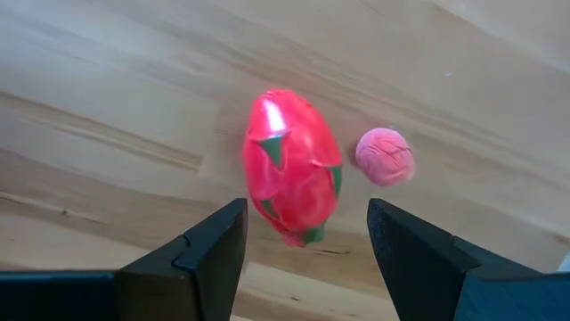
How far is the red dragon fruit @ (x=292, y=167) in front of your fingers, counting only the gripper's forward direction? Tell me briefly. 0.6 inches along the approach axis.
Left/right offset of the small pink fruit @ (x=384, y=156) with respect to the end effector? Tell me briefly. 1.5 inches right, approximately.
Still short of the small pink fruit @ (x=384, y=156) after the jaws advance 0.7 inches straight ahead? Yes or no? Yes.
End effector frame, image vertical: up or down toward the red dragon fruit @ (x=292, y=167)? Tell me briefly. Head up to aim at the red dragon fruit @ (x=292, y=167).
